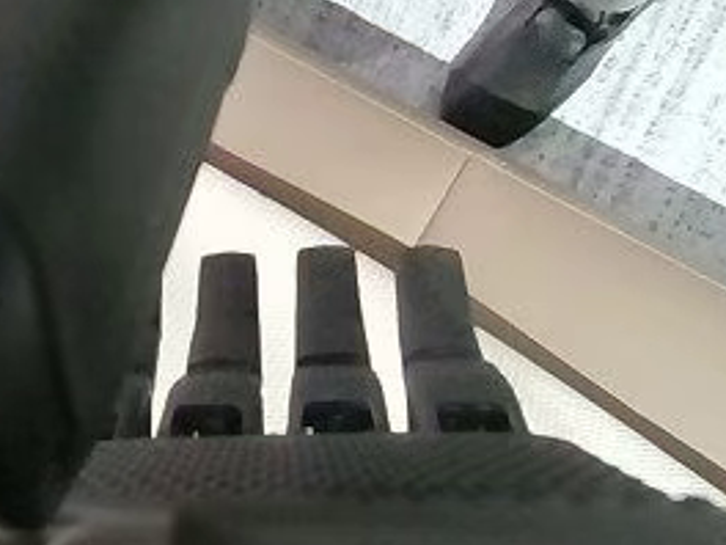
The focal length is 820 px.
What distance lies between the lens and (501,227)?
0.430m

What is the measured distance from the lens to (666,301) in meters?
0.431

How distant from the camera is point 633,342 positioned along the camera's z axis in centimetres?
42.8

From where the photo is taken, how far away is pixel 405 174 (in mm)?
434

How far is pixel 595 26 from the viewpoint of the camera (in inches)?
23.52
